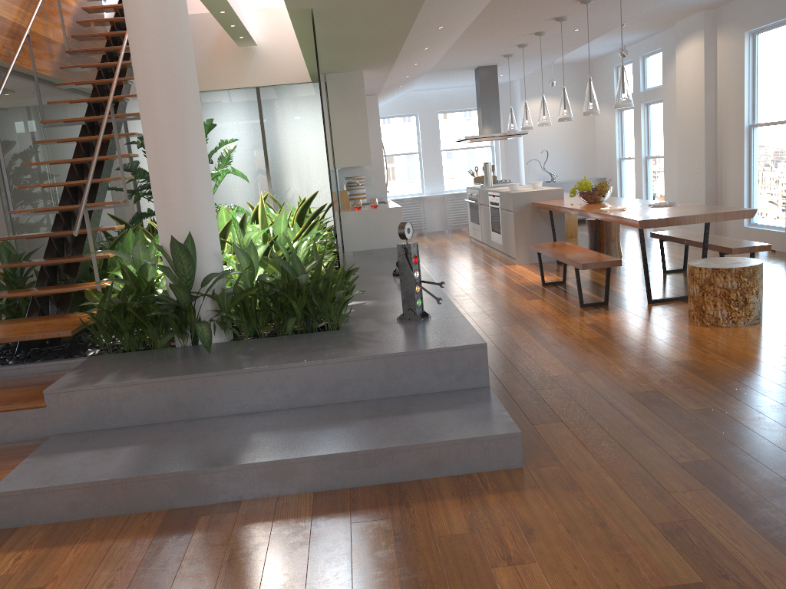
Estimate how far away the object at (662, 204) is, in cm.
587.1
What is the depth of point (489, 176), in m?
9.544
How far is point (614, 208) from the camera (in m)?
5.885
